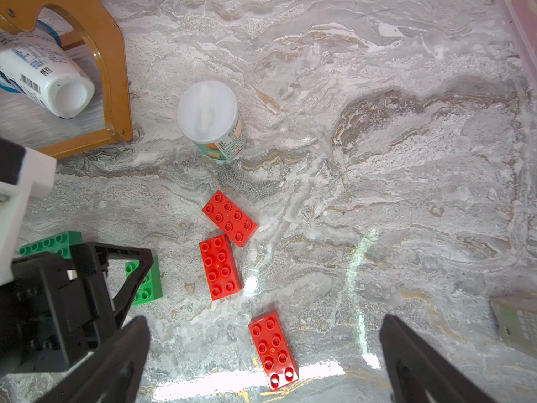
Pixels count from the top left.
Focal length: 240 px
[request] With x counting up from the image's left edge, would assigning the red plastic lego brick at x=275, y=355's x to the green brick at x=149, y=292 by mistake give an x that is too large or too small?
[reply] too large
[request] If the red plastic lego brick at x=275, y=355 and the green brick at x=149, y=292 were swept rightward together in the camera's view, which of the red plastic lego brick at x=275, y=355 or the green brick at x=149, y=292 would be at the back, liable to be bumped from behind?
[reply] the green brick
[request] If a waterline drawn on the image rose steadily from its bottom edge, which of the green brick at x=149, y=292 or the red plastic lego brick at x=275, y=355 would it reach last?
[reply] the green brick
